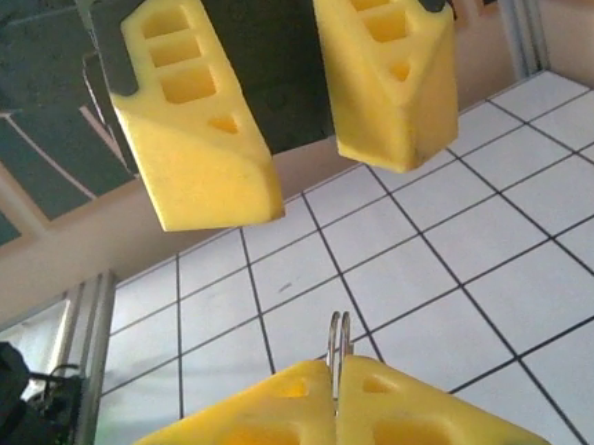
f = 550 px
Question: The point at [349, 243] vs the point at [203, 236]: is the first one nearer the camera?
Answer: Yes.

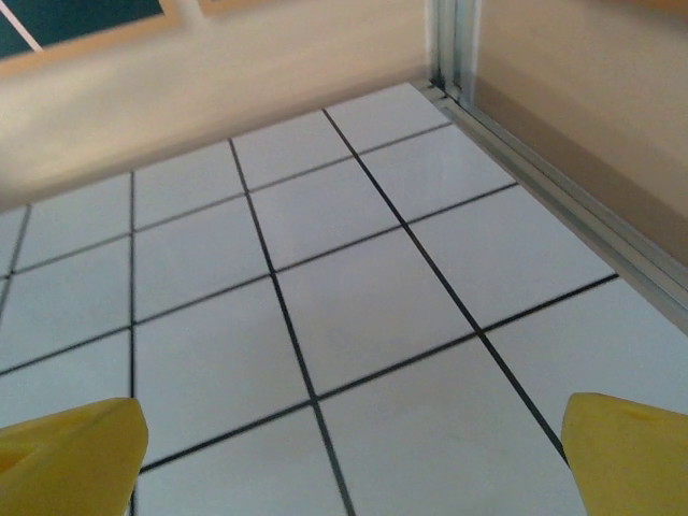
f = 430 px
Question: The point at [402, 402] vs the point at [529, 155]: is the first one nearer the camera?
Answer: Yes.

